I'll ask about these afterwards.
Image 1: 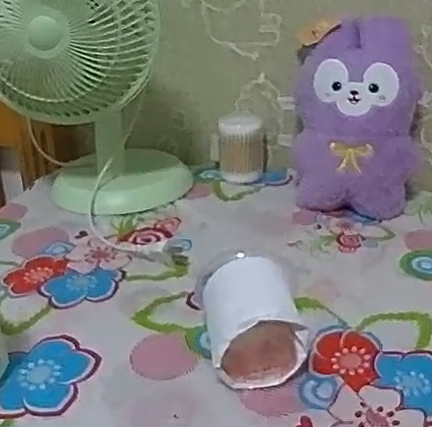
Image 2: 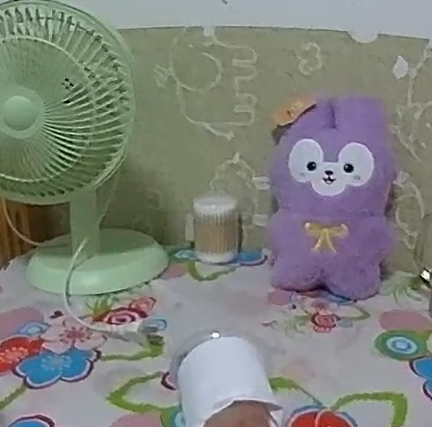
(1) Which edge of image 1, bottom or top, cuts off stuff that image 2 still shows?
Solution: top
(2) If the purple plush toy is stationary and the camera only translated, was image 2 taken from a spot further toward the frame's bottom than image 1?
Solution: no
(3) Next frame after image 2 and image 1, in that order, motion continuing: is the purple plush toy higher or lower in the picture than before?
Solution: higher
